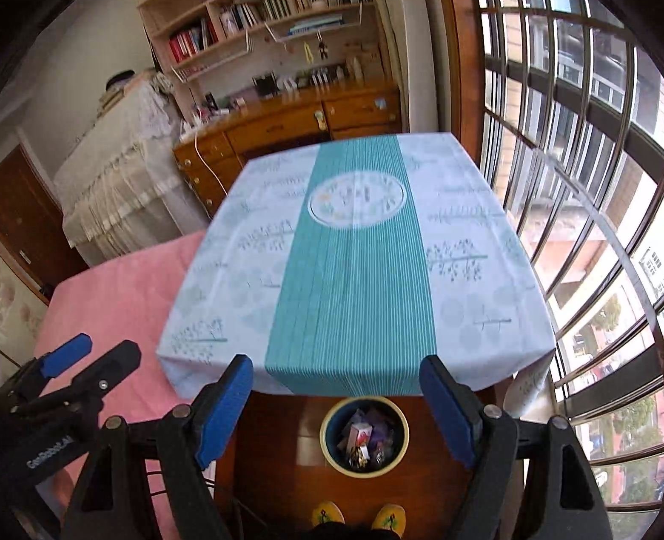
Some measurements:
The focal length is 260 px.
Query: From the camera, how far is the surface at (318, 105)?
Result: 97.7 centimeters
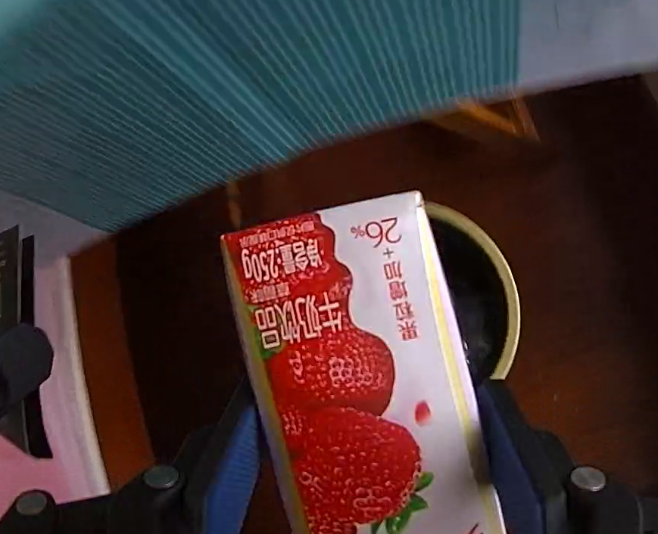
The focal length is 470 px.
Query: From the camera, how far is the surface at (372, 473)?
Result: 9.8 centimeters
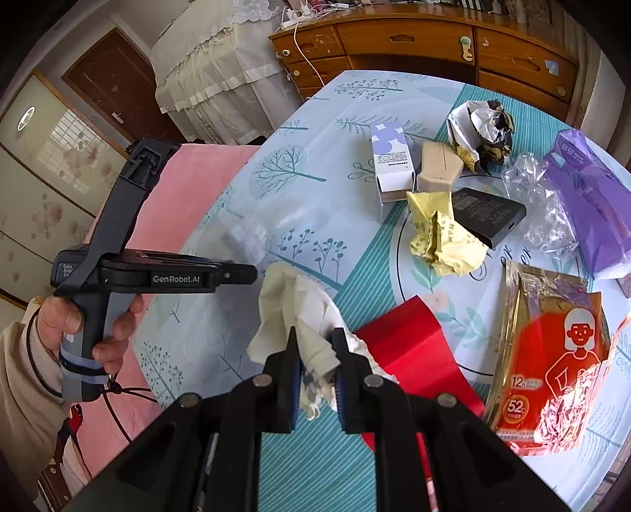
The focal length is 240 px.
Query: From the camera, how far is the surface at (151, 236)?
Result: 63.4 centimeters
